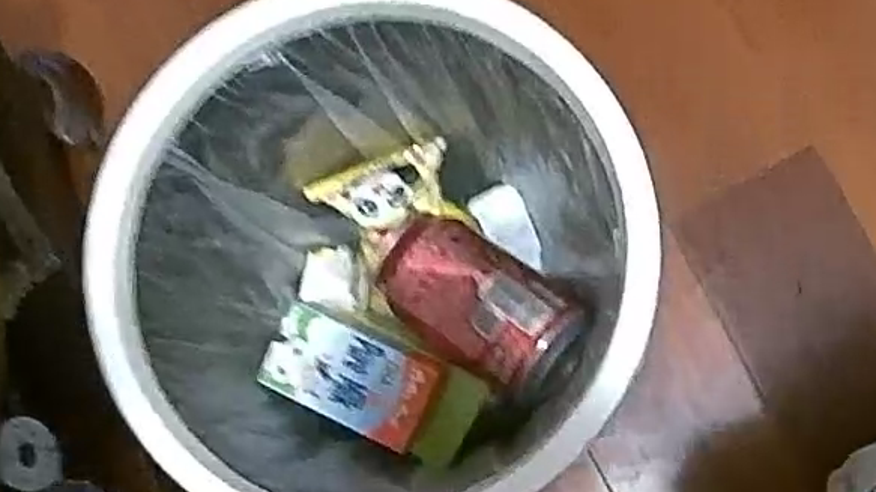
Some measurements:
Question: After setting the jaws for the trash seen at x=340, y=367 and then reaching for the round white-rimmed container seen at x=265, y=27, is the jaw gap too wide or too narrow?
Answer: too narrow

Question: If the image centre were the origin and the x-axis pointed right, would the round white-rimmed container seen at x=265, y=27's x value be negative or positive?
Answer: negative

